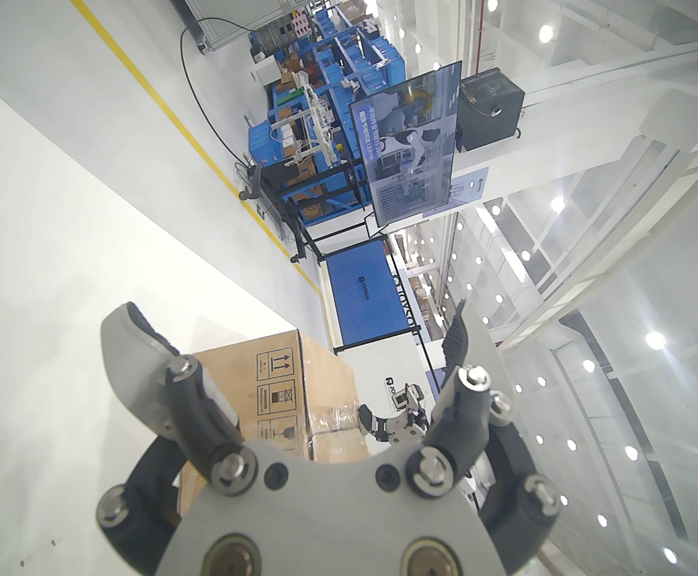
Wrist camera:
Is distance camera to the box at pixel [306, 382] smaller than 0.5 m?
Yes.
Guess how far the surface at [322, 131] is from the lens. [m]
2.40 m.
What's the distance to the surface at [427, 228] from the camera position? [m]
5.38 m.
